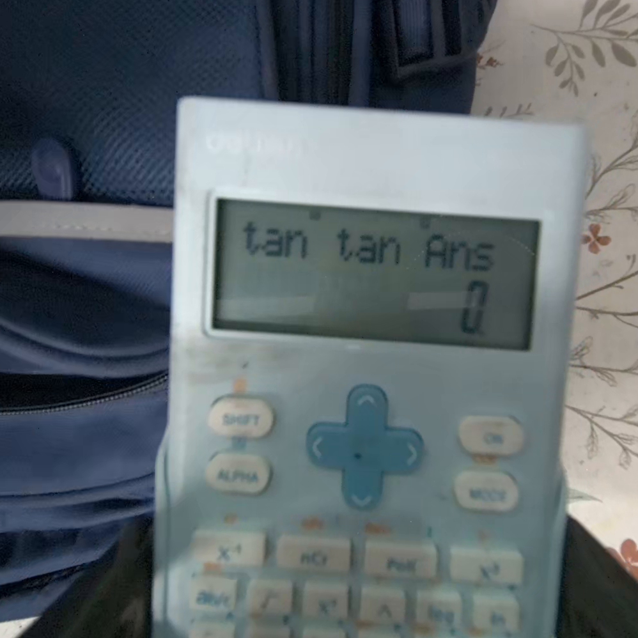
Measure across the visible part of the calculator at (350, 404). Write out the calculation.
True size ≈ 7.2 cm
Endpoints: (170, 393), (561, 418)
Apparent size = √((561 − 170)² + (418 − 393)²) = 392 px
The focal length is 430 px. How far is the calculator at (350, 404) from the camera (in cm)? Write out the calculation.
Distance from the camera = focal length × true size ÷ apparent size = 430 × 7.2 ÷ 392 = 7.9 cm
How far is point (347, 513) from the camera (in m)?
0.079
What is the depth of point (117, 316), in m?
0.125
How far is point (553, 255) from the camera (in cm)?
7.8
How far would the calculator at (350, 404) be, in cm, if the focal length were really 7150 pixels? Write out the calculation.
Distance from the camera = focal length × true size ÷ apparent size = 7150 × 7.2 ÷ 392 = 131.3 cm
